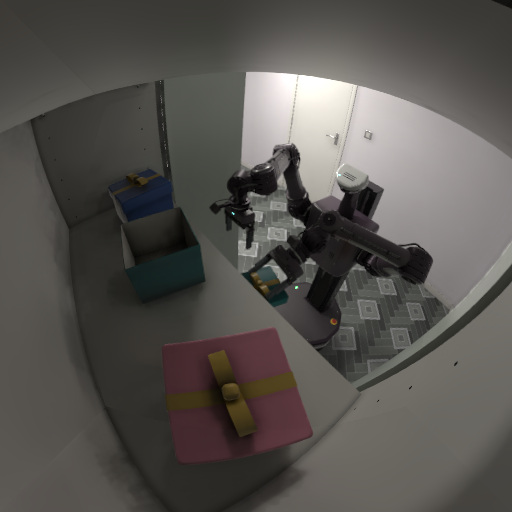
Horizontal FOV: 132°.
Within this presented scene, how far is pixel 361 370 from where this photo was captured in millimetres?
1405

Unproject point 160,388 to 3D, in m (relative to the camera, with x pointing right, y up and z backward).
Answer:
(-0.143, -0.199, -0.271)

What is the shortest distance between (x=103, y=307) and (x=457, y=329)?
0.55 m

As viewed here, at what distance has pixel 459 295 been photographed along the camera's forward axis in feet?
5.47

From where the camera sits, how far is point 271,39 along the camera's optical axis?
33 mm

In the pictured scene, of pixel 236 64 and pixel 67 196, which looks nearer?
pixel 236 64

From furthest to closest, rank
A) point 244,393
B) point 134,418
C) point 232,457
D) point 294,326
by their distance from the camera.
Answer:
1. point 294,326
2. point 134,418
3. point 244,393
4. point 232,457

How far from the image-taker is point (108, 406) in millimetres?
231

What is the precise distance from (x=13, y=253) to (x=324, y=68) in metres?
0.37

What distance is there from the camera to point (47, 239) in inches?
12.22

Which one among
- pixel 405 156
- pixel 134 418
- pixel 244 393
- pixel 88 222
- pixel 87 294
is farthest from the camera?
pixel 405 156

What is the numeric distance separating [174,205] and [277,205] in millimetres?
2399

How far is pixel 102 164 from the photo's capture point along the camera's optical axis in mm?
485

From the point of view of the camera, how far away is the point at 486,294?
0.13 m

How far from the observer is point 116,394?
24.8 centimetres

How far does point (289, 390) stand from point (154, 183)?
52.3 cm

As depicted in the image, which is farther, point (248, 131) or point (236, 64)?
point (248, 131)

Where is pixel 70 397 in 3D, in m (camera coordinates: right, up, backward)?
(-0.224, -0.171, -0.162)

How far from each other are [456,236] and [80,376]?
2.61 m

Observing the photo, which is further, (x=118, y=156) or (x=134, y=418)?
(x=118, y=156)

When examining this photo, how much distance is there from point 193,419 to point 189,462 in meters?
0.05

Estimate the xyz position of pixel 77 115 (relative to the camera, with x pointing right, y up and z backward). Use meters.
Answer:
(-0.452, 0.356, -0.351)

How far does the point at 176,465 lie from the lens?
0.19 meters
